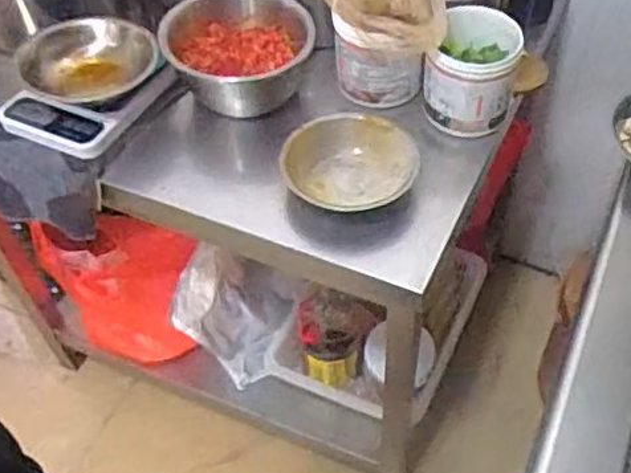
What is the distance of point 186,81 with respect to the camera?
100.2 centimetres

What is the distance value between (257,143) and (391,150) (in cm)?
19.7

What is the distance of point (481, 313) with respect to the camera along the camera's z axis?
1699mm

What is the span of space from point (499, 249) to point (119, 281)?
2.657ft

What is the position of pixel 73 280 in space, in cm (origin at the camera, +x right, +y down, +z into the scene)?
(-46.4, 8.6, 156.6)

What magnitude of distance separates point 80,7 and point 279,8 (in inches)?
10.83

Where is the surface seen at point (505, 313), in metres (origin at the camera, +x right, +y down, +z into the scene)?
(0.431, 0.175, 1.685)

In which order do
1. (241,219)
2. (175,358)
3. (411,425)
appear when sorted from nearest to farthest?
(241,219) → (411,425) → (175,358)

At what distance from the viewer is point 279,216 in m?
0.953

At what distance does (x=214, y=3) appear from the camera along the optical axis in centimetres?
108.0

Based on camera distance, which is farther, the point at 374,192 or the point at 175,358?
the point at 175,358

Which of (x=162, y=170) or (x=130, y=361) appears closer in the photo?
(x=162, y=170)

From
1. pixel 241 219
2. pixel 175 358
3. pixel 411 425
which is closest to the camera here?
pixel 241 219

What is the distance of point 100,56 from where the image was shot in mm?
1056

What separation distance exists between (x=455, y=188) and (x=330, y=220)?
0.163 metres

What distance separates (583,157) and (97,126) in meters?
0.967

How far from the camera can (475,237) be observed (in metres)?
1.689

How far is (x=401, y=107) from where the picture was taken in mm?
1049

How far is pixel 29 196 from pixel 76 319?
565 mm

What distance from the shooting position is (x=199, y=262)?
1306 millimetres

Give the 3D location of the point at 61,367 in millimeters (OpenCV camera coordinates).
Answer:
(-493, 260, 1587)

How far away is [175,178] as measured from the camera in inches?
40.72
